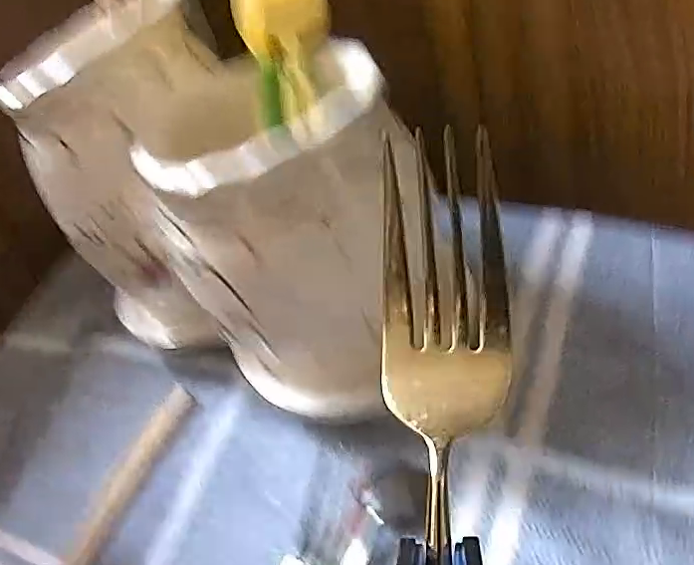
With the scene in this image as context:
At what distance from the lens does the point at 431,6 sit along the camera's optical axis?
371mm

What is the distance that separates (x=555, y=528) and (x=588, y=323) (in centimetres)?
8.8

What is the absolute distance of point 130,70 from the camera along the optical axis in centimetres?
20.0

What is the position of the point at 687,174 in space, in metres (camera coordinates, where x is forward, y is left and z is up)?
(0.323, -0.198, 0.073)

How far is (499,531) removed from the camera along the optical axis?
18.2 cm

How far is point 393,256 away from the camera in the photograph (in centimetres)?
14.3

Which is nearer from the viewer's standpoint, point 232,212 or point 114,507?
point 232,212

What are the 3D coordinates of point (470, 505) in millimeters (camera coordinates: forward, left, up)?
(192, -41, -74)

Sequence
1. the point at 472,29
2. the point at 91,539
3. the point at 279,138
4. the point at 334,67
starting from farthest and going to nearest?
the point at 472,29 → the point at 91,539 → the point at 334,67 → the point at 279,138

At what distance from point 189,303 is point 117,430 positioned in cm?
7.1

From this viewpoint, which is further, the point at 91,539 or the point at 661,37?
the point at 661,37

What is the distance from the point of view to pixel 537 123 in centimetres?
37.9

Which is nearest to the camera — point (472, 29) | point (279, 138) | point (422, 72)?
point (279, 138)

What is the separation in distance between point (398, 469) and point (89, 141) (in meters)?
0.163

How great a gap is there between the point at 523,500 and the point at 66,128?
0.207 m

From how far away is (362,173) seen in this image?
17.4 centimetres

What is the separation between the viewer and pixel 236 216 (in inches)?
6.70

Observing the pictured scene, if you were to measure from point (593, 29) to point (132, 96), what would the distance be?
0.803ft

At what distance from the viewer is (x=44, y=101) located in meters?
0.194

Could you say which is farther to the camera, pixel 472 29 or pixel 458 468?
pixel 472 29

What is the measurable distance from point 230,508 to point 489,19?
30.9 cm

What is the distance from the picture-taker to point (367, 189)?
176 mm

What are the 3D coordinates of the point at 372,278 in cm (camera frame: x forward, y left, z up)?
(18.6, -0.8, 0.1)
